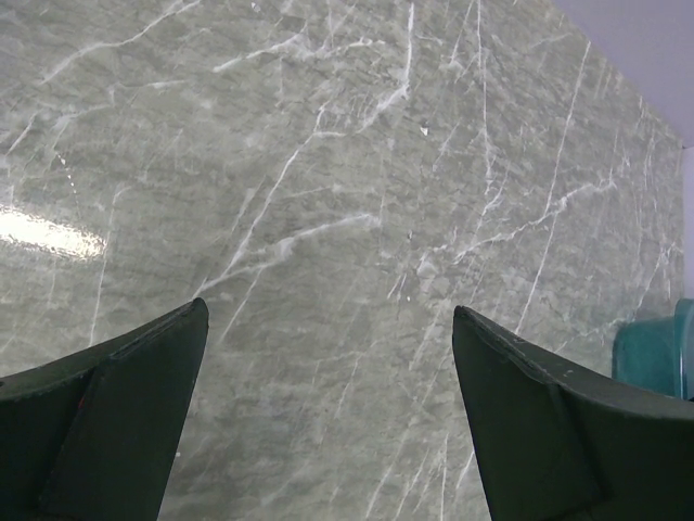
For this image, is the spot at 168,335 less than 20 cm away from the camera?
yes
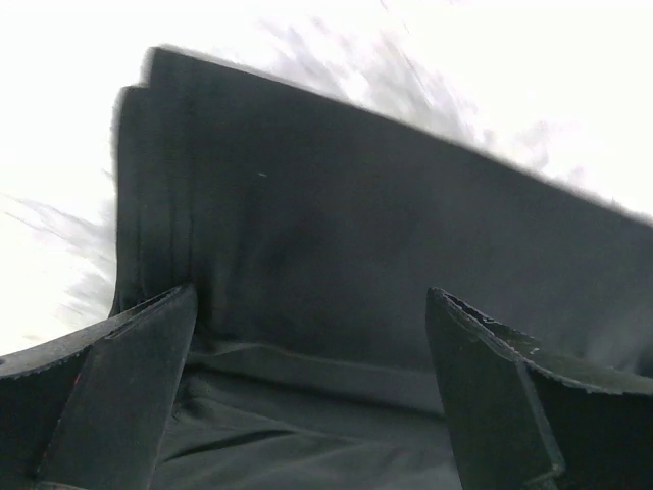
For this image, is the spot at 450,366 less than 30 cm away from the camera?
yes
